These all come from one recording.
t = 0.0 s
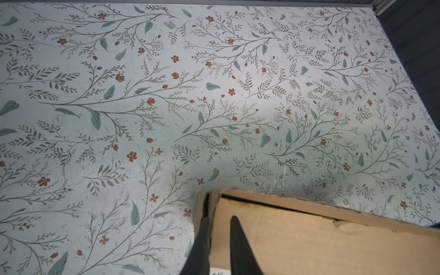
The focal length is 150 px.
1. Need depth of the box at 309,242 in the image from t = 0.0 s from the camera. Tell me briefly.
Estimated at 5.3 inches.
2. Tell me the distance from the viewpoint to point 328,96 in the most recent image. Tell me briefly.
Roughly 16.0 inches.
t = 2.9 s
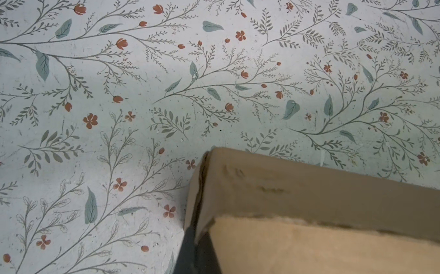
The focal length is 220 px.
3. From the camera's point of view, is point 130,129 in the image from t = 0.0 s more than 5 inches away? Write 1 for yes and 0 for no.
1
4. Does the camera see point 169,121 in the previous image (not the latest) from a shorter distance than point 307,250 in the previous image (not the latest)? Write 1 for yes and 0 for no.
0
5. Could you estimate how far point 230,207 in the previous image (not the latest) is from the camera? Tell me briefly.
5.1 inches, roughly.
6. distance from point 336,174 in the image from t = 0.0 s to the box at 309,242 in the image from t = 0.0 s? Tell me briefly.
It's about 11.3 inches.
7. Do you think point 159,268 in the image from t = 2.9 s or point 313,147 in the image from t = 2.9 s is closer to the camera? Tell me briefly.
Closer: point 159,268 in the image from t = 2.9 s
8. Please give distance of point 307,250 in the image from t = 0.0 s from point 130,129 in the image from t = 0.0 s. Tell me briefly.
Estimated: 12.0 inches.
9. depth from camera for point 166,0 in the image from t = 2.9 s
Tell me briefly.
Depth: 11.9 inches.
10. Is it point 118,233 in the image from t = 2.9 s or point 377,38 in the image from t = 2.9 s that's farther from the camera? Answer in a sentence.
The farther one is point 377,38 in the image from t = 2.9 s.
